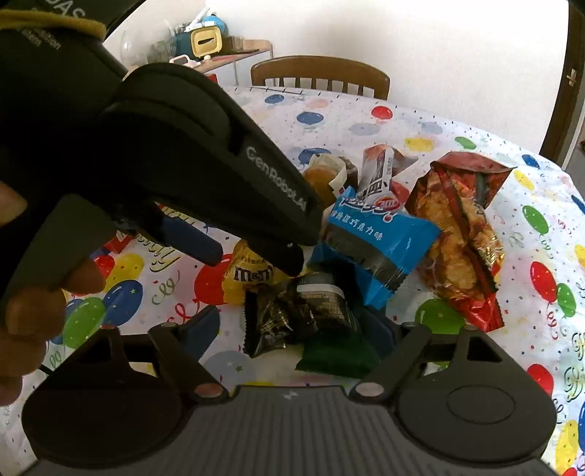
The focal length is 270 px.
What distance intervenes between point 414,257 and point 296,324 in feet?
0.26

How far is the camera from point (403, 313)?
17.3 centimetres

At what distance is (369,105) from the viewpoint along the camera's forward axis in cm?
43.7

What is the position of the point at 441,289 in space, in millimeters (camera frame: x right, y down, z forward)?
(94, 27, 149)

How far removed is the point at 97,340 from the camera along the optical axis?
2.72 inches

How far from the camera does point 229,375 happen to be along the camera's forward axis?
153 millimetres

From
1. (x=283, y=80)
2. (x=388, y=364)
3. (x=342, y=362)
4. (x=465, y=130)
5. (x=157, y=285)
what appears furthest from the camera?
(x=283, y=80)

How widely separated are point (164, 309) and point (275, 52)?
122.2 centimetres

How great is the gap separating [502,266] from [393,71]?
1007 millimetres

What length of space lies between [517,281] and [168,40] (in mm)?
1167

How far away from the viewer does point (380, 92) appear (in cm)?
64.7

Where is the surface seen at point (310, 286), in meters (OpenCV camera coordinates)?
(0.012, 0.023, 0.152)

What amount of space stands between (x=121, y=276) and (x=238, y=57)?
37.49 inches

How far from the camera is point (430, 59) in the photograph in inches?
30.20

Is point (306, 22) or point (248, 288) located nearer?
point (248, 288)

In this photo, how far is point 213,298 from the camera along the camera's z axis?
191 mm

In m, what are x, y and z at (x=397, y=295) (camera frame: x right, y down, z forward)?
(0.077, 0.036, 0.182)

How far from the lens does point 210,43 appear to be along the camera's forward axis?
849mm

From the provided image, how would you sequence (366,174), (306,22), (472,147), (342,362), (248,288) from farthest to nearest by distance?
(306,22) > (472,147) > (366,174) > (248,288) > (342,362)

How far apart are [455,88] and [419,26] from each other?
28.3 cm

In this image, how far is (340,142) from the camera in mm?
339

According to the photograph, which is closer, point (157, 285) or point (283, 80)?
point (157, 285)
